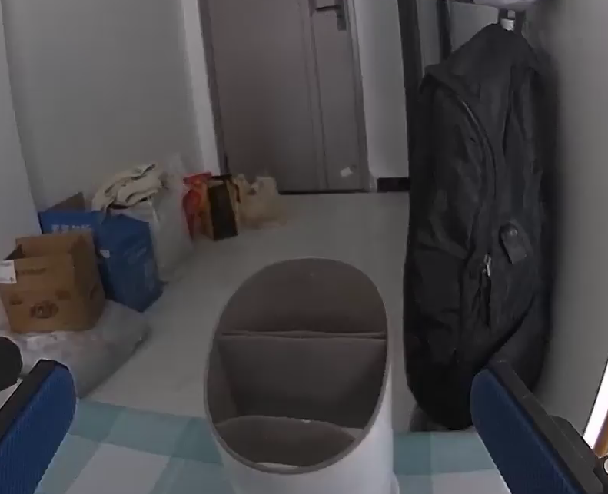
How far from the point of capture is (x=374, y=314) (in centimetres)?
27.8

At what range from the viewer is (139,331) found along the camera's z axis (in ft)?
4.257

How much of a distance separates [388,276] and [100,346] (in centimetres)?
95.7

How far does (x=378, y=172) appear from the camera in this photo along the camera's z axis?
257.1cm

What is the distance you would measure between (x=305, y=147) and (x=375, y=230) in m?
0.797

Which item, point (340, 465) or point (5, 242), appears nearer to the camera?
point (340, 465)

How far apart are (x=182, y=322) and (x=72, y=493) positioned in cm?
113.1

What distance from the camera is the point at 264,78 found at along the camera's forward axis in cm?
249.6

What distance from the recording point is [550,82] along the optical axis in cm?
43.0

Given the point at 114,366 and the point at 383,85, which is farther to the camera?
the point at 383,85

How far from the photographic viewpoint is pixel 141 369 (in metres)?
1.199

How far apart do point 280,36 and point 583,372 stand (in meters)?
2.400

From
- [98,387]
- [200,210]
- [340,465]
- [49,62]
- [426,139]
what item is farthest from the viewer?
[200,210]

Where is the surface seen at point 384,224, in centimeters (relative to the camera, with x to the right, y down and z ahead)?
(36.4, -9.8, 211.0)

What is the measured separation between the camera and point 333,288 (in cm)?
30.1

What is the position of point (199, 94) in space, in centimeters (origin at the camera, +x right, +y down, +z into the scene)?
(-58.5, -86.1, 252.7)

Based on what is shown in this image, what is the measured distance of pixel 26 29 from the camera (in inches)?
48.62

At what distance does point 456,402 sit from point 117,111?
176.1 centimetres

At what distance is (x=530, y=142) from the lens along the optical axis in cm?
41.7

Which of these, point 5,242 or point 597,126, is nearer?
point 597,126

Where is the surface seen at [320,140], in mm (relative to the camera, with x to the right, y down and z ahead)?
(96, -588, 2572)

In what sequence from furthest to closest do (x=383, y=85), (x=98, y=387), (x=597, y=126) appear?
1. (x=383, y=85)
2. (x=98, y=387)
3. (x=597, y=126)

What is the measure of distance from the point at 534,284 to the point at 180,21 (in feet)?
7.925
